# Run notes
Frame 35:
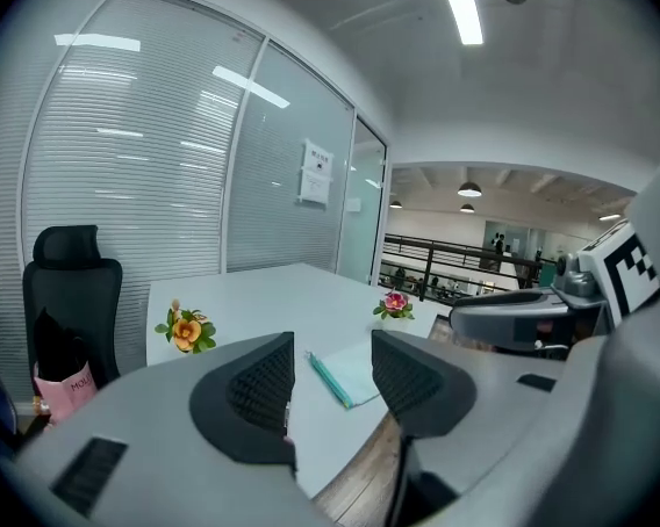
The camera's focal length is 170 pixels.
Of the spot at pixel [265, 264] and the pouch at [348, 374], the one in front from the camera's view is the pouch at [348, 374].
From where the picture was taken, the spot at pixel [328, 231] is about 1.58m away.
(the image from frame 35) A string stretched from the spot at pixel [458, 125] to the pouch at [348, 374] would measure 3.08m.
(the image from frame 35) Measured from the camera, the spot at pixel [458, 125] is 1.67m away.
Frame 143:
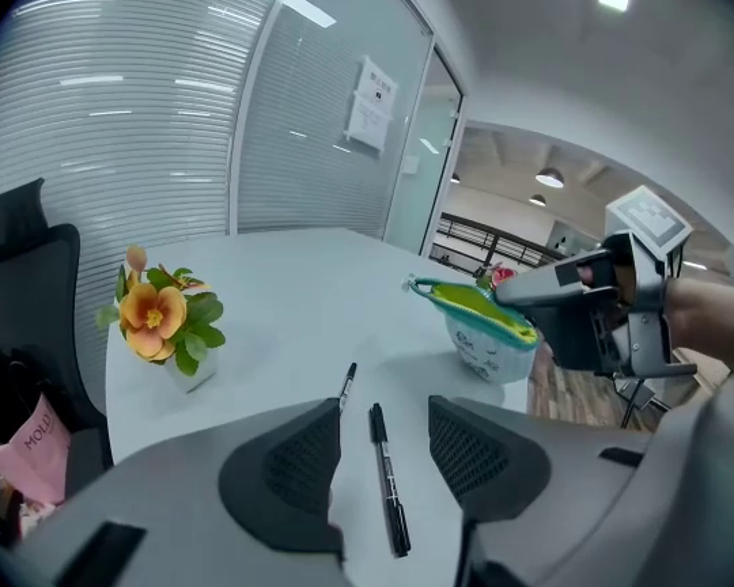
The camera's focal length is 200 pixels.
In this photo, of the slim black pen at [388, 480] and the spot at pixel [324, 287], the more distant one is the spot at pixel [324, 287].
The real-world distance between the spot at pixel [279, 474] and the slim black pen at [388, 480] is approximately 0.15m.
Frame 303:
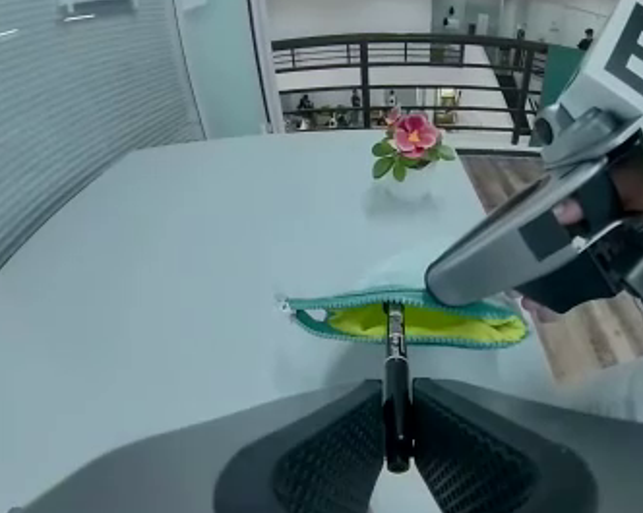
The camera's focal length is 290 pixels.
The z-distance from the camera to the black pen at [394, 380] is 0.11m.
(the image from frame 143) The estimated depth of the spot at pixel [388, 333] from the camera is 0.35m.
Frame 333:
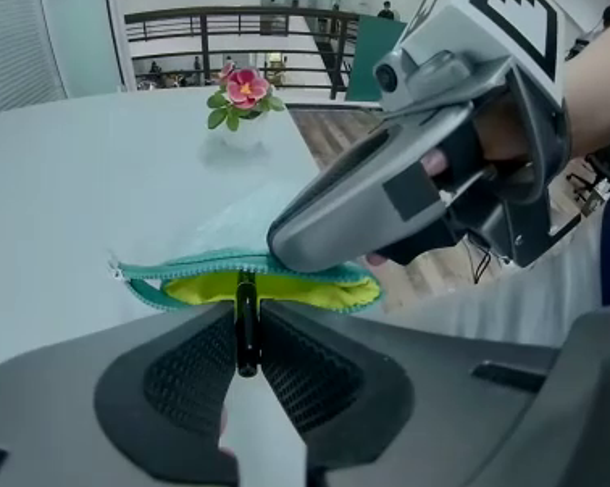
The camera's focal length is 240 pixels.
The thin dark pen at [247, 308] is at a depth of 0.12m.
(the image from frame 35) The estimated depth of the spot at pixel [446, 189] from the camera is 3.73m.
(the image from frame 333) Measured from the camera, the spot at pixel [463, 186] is 0.10m away.
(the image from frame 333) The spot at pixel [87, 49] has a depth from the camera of 0.97m.
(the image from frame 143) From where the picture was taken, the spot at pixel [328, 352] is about 0.29m away.
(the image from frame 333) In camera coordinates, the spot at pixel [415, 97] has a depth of 0.11m.
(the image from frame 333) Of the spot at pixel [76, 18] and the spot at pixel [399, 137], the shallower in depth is the spot at pixel [399, 137].
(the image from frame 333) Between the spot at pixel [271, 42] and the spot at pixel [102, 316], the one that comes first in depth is the spot at pixel [102, 316].
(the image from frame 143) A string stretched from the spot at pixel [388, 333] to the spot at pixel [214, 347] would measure 0.26m.
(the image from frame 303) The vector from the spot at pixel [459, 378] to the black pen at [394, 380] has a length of 0.17m.
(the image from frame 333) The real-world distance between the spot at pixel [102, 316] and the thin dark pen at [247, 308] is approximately 0.19m.
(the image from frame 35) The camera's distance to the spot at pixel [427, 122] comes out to 1.91m.
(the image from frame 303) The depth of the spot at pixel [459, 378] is 0.23m.
